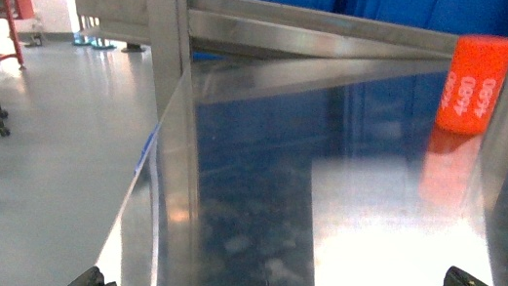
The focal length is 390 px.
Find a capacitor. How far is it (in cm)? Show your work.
Position in the image: (473, 85)
Endpoints: (448, 74), (499, 91)
Span in pixels = √((499 - 448)² + (91 - 74)²) = 54 px
True span ≈ 4.7 cm
Distance from the camera = focal length · true span / span in pixels = 390 · 4.7 / 54 = 33.9 cm
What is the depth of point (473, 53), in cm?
34.3
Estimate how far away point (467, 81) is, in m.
0.35
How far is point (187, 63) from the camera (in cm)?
61.9
